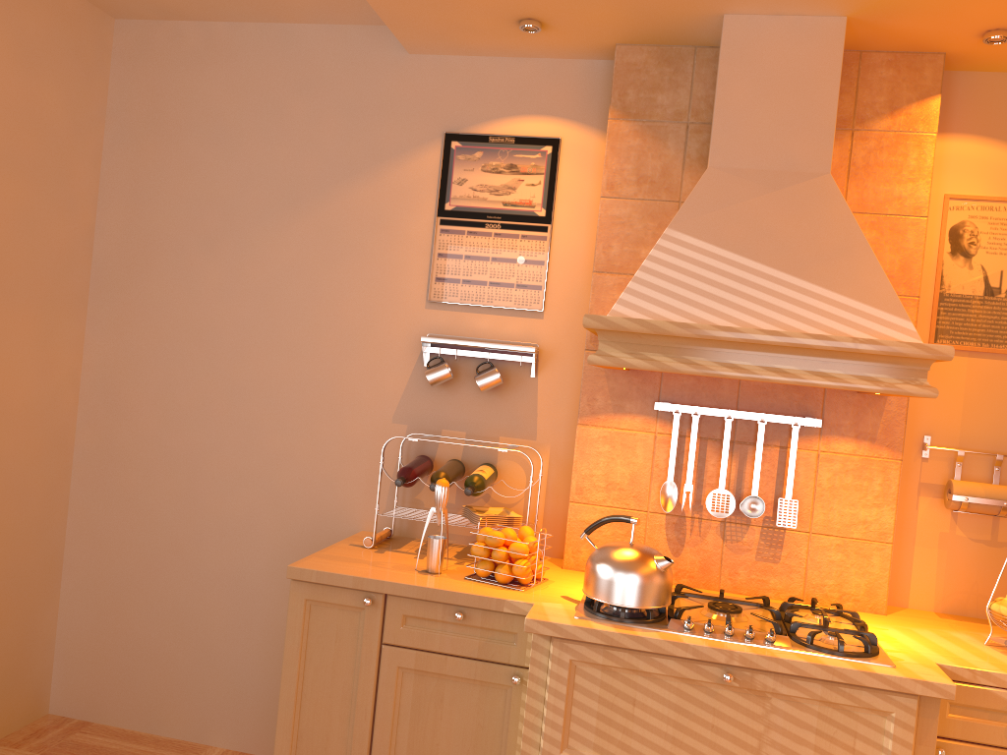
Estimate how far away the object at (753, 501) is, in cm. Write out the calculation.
Edges: (758, 421), (757, 518)
True size ≈ 30.1 cm
Size in pixels = √((758 − 757)² + (518 − 421)²) = 97 px
Focal length ≈ 870 px
Depth = focal length × true size ÷ size in pixels = 870 × 30.1 ÷ 97 = 270.0 cm
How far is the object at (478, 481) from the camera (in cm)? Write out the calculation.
Edges: (465, 494), (495, 467)
True size ≈ 13.5 cm
Size in pixels = √((495 − 465)² + (494 − 467)²) = 40 px
Depth = focal length × true size ÷ size in pixels = 870 × 13.5 ÷ 40 = 293.6 cm
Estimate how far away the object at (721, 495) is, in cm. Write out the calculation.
Edges: (724, 418), (724, 518)
True size ≈ 31.1 cm
Size in pixels = 518 − 418 = 100 px
Depth = focal length × true size ÷ size in pixels = 870 × 31.1 ÷ 100 = 270.6 cm
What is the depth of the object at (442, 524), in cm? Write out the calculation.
Edges: (439, 478), (433, 574)
True size ≈ 28.9 cm
Size in pixels = √((439 − 433)² + (574 − 478)²) = 96 px
Depth = focal length × true size ÷ size in pixels = 870 × 28.9 ÷ 96 = 261.9 cm
